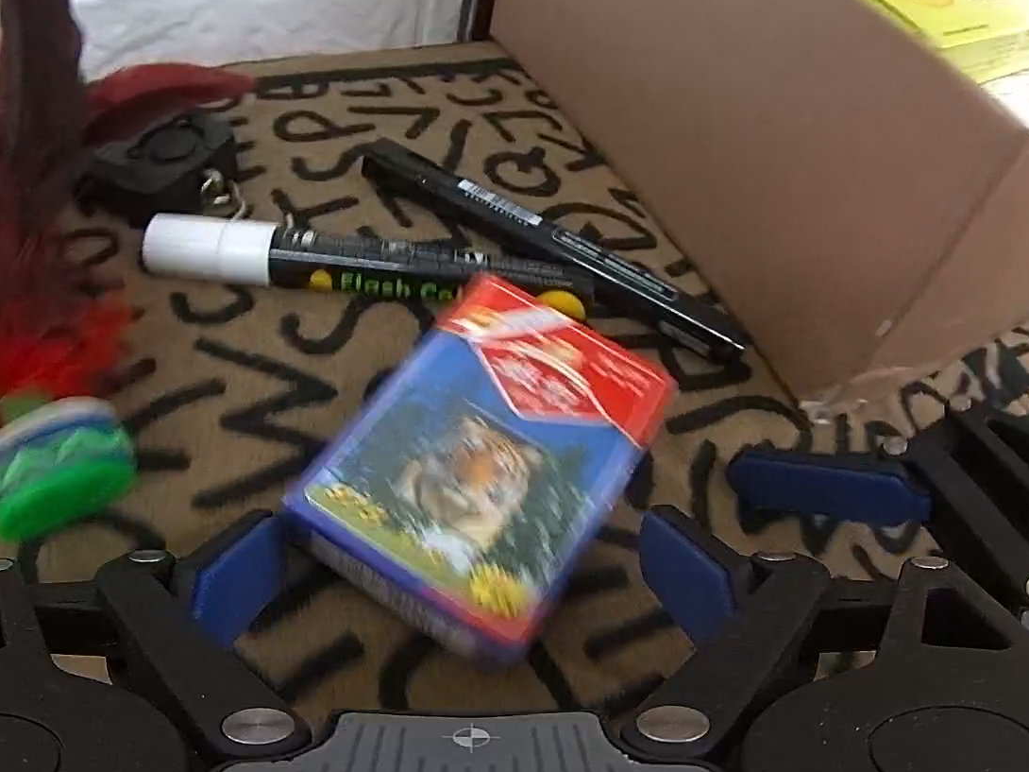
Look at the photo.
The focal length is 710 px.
[request] Suppose a light puff of air blows the card pack slightly toward the camera's right. Do the card pack and the key fob end up closer together or further apart?
(A) further apart
(B) closer together
[reply] (A) further apart
[request] If someone pokes the left side of the card pack from the camera's perspective, does it slide farther or closer with respect to the shuttlecock?
(A) closer
(B) farther
[reply] (B) farther
[request] If a sensor reports each object's distance from the lens in meters, which reading would be lower, the key fob or the shuttlecock?
(A) the key fob
(B) the shuttlecock
[reply] (B) the shuttlecock
[request] If you cut the picture in two and binned the half with the key fob, which half, right or left, did you bin?
(A) left
(B) right
[reply] (A) left
